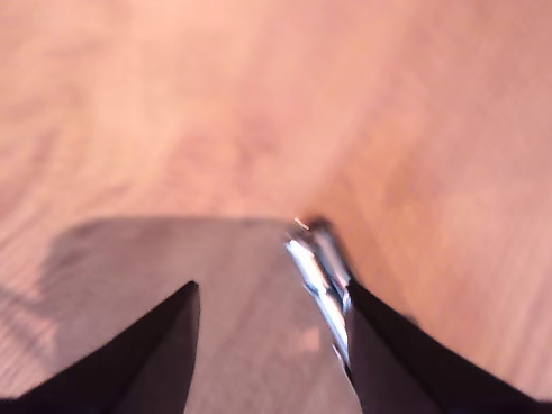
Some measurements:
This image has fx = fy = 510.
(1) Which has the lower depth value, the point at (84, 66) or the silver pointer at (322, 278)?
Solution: The point at (84, 66)
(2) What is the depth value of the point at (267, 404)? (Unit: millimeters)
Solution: 177 millimeters
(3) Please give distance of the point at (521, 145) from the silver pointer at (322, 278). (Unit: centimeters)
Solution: 7.9 centimeters
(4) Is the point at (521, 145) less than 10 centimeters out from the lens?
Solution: No
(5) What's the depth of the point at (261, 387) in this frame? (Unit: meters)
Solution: 0.175 meters
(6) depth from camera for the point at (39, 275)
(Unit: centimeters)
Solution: 15.2 centimeters
